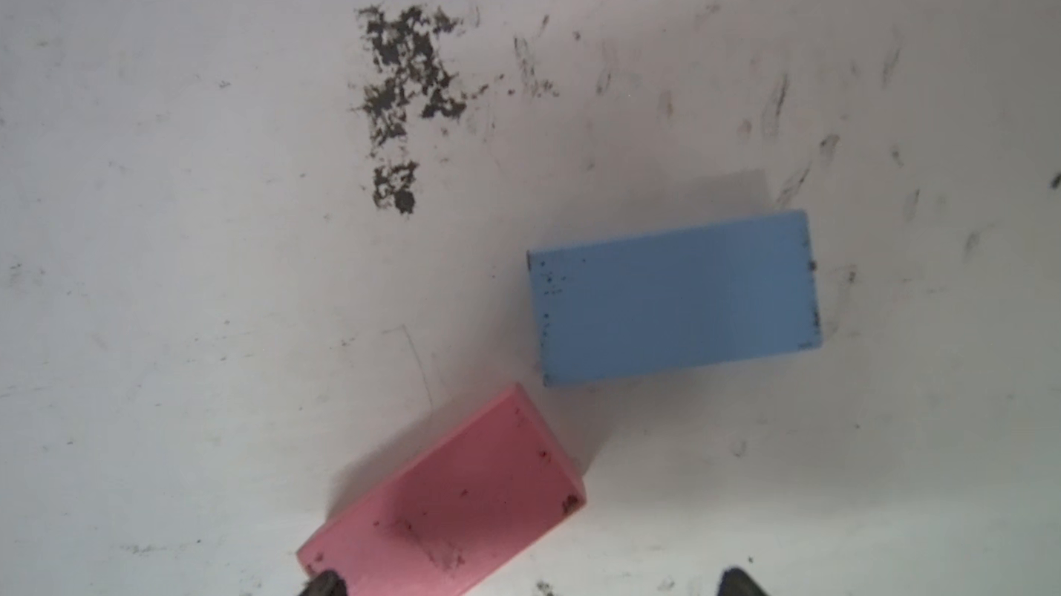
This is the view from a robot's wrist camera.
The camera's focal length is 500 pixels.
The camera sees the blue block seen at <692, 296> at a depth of 10.8 cm.
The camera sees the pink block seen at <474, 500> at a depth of 11.0 cm.
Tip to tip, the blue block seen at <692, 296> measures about 5.9 cm.
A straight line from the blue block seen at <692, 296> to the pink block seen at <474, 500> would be 6.3 cm long.
